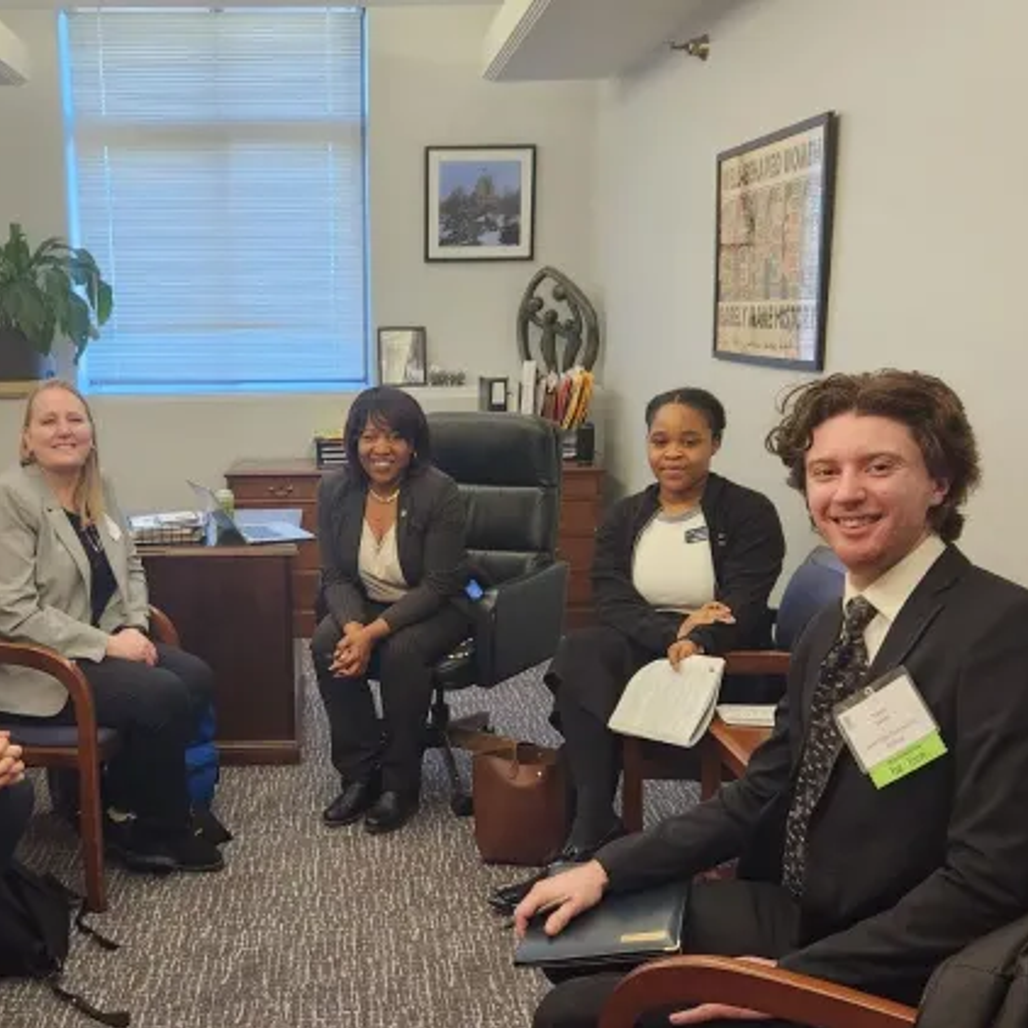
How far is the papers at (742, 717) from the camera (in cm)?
261.7
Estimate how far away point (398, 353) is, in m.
5.629
